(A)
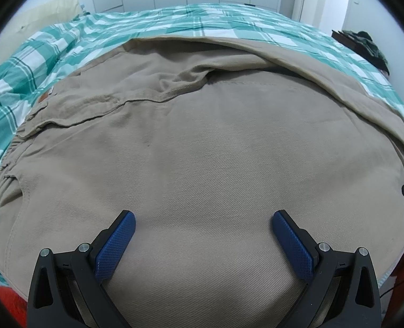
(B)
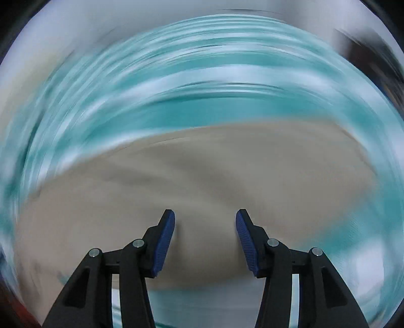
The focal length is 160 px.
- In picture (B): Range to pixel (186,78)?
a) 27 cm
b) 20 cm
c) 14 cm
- a
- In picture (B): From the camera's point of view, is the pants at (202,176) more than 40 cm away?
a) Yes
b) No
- b
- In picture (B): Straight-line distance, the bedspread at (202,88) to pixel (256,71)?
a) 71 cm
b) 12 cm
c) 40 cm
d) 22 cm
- b
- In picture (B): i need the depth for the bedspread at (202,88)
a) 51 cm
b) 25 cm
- b
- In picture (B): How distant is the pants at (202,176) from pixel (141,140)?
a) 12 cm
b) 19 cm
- a
